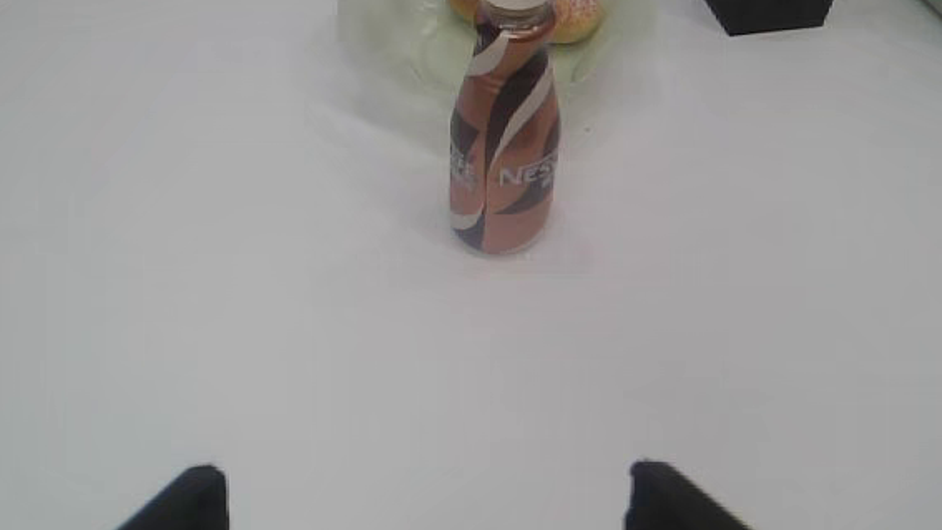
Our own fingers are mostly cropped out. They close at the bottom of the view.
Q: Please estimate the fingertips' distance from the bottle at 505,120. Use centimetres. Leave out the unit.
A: 30.3
